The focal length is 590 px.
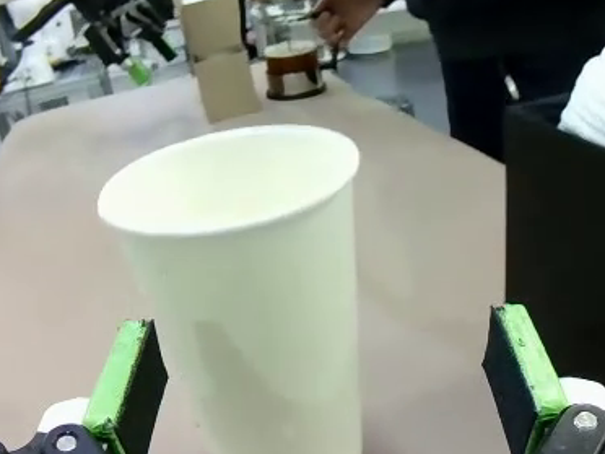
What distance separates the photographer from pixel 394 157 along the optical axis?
0.626 meters

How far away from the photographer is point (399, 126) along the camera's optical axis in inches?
28.36

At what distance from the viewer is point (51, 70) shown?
2265mm

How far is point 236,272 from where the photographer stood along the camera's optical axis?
0.169 m

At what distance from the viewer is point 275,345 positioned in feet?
0.610

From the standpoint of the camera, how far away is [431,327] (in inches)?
14.29

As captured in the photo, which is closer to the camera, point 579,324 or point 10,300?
point 579,324

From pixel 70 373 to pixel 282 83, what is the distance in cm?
64.5

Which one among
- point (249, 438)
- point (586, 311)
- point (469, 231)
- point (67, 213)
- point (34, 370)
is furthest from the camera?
point (67, 213)

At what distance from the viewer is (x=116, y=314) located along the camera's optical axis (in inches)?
16.81

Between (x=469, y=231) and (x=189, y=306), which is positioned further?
(x=469, y=231)

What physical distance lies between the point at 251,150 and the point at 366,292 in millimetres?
201

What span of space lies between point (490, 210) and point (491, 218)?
0.017 m

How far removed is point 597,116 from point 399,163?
1.233ft

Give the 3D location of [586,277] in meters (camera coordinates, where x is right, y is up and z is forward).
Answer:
(0.133, -0.026, 0.256)

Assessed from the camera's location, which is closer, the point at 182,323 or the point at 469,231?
the point at 182,323

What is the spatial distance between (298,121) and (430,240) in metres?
0.391

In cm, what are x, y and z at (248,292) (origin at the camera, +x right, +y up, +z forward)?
(-1.6, -1.9, 17.3)

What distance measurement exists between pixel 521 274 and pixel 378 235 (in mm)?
180

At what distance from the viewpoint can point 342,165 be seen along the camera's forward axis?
198mm

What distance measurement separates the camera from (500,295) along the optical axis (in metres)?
0.378

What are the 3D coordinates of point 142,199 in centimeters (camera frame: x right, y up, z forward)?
(-5.9, 1.0, 21.3)

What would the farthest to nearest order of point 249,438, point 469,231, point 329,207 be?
point 469,231 → point 249,438 → point 329,207
